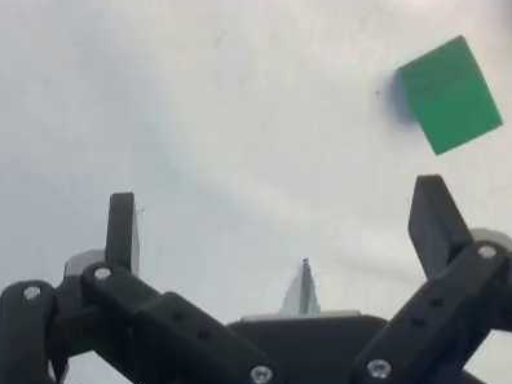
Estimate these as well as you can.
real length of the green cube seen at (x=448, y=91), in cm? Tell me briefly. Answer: The estimated length of the green cube seen at (x=448, y=91) is 6.7 centimeters.
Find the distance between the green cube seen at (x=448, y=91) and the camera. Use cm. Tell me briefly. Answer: From the lens, the green cube seen at (x=448, y=91) is about 53.1 centimeters away.
